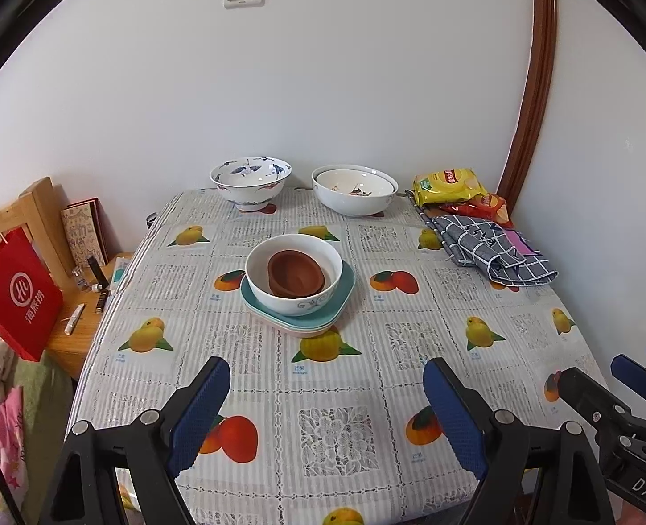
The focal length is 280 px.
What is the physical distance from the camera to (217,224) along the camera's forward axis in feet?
1.747

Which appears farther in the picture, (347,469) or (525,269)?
(525,269)

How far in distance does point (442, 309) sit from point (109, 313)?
533mm

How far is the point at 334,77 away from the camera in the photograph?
0.546 m

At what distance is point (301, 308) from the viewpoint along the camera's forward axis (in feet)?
1.022

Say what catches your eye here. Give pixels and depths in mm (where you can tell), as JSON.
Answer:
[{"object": "plain white bowl", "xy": [353, 190]}, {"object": "grey checked cloth", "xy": [491, 248]}, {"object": "fruit-print tablecloth", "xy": [345, 392], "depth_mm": 287}, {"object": "blue-patterned bowl", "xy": [250, 179], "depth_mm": 634}, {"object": "brown dish", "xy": [293, 272], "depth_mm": 346}, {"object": "wooden side table", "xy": [80, 334]}]

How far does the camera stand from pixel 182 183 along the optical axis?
2.129 feet

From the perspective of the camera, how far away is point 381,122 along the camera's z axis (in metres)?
0.624

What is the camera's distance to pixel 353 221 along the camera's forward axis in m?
0.579

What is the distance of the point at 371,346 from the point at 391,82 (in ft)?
1.991

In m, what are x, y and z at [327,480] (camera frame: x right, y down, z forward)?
(0.004, 0.212, 0.207)

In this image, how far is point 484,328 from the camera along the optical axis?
0.374m

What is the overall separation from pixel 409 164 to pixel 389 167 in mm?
61

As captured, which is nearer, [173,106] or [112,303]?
[112,303]

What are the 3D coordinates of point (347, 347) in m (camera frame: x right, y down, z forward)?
(0.031, 0.108, 0.339)

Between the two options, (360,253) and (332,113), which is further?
(332,113)

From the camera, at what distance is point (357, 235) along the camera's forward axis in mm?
534

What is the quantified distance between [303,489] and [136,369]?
0.250 m
